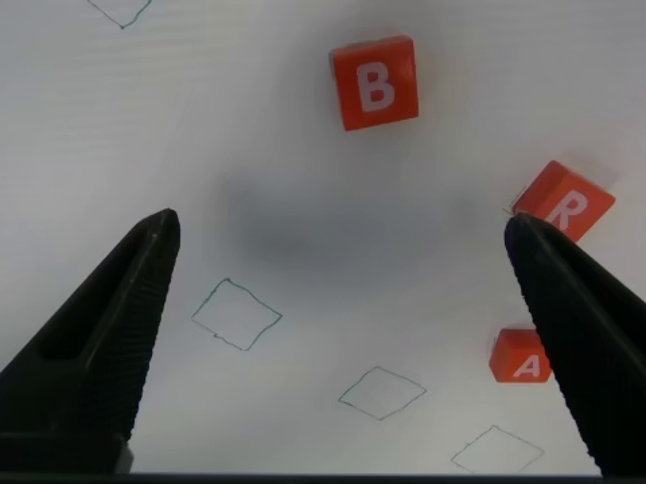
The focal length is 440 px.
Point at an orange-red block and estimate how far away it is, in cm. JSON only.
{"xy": [518, 360], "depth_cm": 24.0}
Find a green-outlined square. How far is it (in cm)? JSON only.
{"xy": [228, 291], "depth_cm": 23.1}
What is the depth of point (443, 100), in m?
0.180
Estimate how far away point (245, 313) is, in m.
0.240
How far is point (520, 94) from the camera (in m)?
0.180
